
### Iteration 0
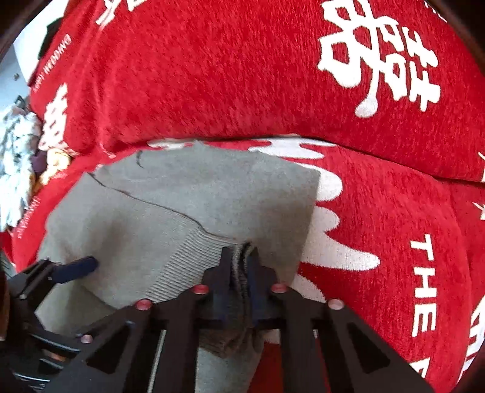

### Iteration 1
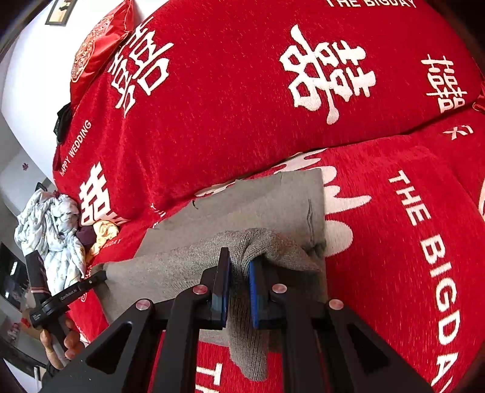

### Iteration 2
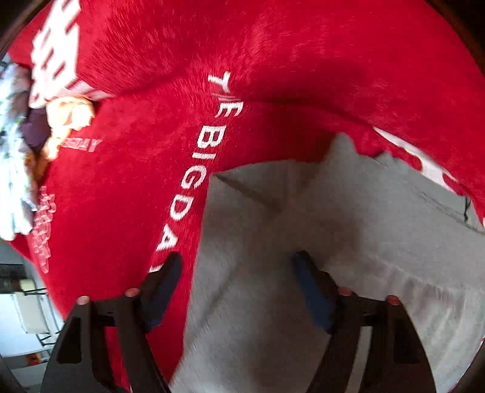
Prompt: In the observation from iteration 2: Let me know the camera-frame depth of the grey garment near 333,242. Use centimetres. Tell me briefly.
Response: The grey garment near 333,242 sits about 10.9 centimeters away.

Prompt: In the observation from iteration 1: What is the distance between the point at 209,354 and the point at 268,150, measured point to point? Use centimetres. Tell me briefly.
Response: About 35.7 centimeters.

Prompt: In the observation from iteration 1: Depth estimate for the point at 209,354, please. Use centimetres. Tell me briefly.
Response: It's about 17.3 centimeters away.

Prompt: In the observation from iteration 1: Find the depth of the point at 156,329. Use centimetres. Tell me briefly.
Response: 6.0 centimeters from the camera.

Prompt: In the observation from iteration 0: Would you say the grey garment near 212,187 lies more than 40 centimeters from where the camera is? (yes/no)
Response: No.

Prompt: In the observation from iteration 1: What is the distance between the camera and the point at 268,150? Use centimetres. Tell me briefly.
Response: I'd say 35.7 centimeters.

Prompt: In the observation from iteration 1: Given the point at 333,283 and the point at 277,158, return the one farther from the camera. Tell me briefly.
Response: I'd go with the point at 277,158.

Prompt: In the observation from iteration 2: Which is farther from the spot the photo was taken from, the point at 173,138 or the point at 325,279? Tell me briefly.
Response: The point at 173,138.

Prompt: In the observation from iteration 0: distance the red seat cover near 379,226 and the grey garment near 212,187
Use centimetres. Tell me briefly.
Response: Just about 17.0 centimeters.

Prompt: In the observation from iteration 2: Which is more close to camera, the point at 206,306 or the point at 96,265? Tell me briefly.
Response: That would be the point at 206,306.

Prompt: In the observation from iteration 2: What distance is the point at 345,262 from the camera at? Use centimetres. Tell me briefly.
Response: 10.6 centimeters.

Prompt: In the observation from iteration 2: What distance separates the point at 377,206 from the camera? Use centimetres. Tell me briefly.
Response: It's roughly 11.0 centimeters from the lens.

